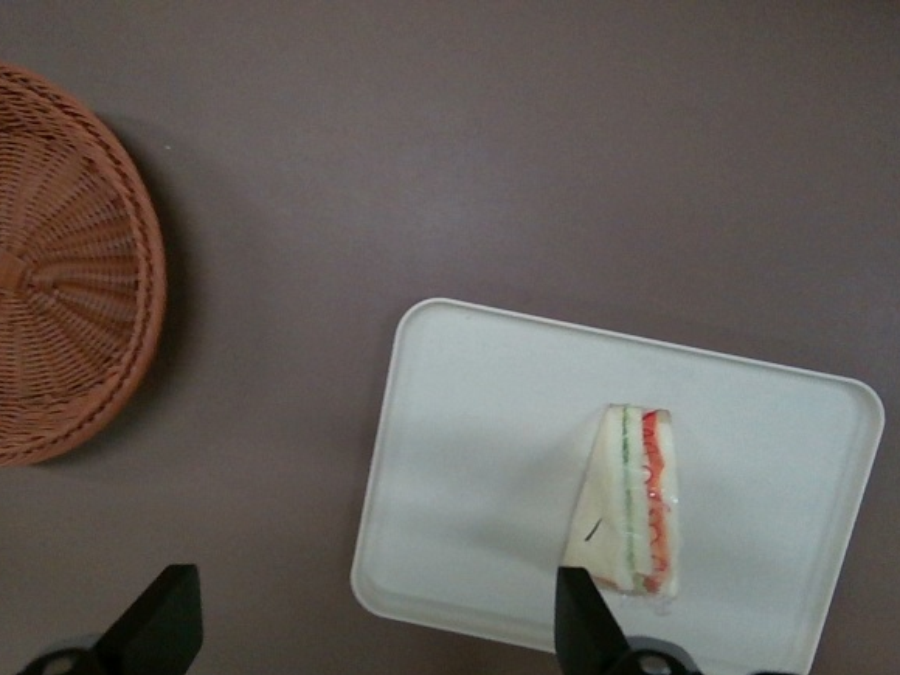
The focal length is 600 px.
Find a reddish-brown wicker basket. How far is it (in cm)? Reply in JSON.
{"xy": [20, 256], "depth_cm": 47.7}
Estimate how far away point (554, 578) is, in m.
0.49
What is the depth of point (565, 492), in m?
0.48
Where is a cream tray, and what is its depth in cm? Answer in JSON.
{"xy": [470, 449], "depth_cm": 48.3}
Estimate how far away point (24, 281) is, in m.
0.48
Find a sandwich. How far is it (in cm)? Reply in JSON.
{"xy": [636, 501], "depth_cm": 44.9}
